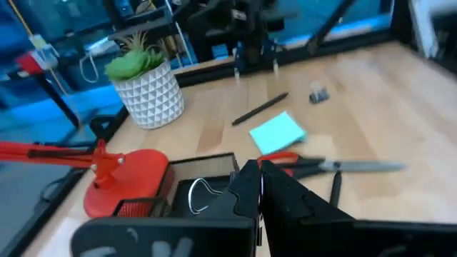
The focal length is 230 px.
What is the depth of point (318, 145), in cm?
36.2
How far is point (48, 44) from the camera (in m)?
2.079
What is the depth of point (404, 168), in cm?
29.1
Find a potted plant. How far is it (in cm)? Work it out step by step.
Position in the image: (138, 72)
Edge pixels: (119, 96), (169, 66)
Apparent size = √((169 - 119)² + (96 - 66)²) = 58 px
True size ≈ 12.4 cm
Depth = focal length · true size / apparent size = 230 · 12.4 / 58 = 49.2 cm
